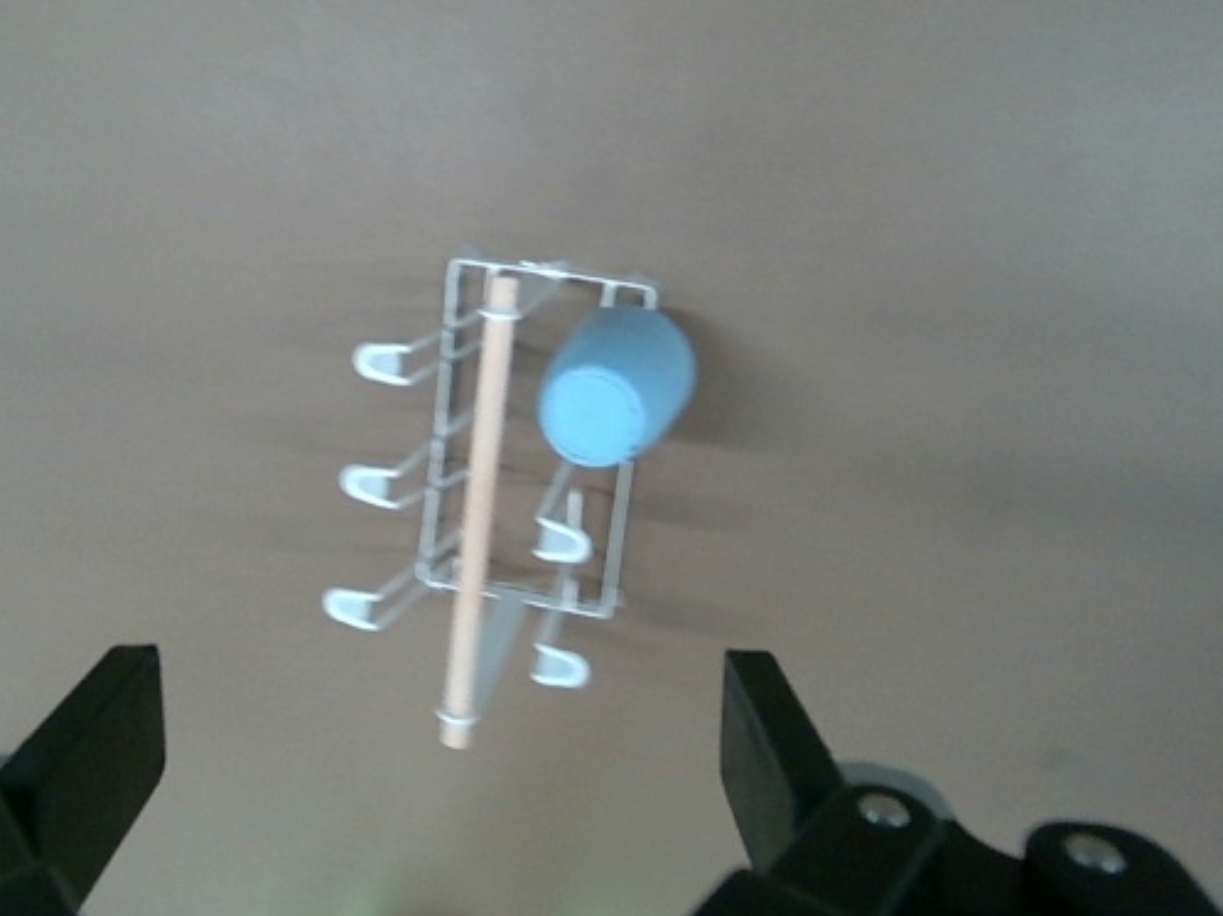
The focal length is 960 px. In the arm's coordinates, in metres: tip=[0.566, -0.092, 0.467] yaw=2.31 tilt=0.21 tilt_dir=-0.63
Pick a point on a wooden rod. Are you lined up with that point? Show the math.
Wooden rod: pixel (458, 710)
Where the gripper would land: (609, 392)
Offset right in the picture ≈ -0.079 m
Offset up in the picture ≈ -0.169 m
Picture right, in the arm's axes = (cos(yaw), sin(yaw)) = (cos(2.31), sin(2.31)) = (-0.674, 0.739)
Picture up, in the arm's axes = (-sin(yaw), cos(yaw)) = (-0.739, -0.674)
Move = offset right · picture right + offset up · picture up = -0.079 · (-0.674, 0.739) + (-0.169) · (-0.739, -0.674) = (0.178, 0.056) m
New position = tip + move = (0.566, -0.092) + (0.178, 0.056) = (0.744, -0.036) m
Length of the move = √(0.178² + 0.056²) = 0.187 m
Lined up (within 0.02 m)? 0.187 ≥ 0.02, so no
